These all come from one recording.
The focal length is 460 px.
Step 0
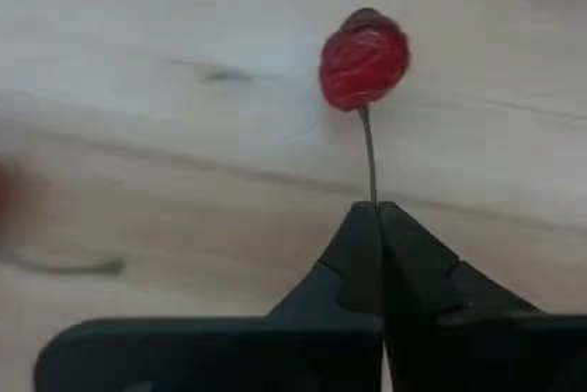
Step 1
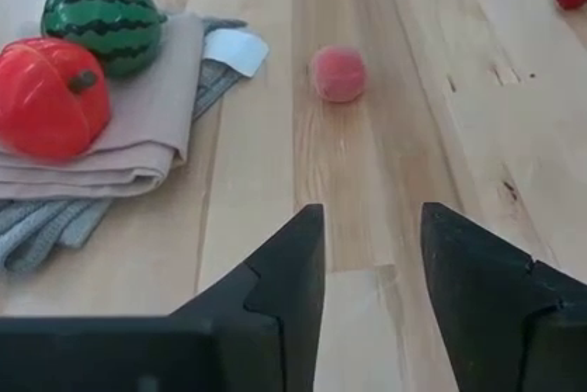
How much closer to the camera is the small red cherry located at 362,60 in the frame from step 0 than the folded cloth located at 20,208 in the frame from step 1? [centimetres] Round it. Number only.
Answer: 12
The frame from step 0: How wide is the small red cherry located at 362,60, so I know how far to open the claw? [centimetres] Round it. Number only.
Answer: 2
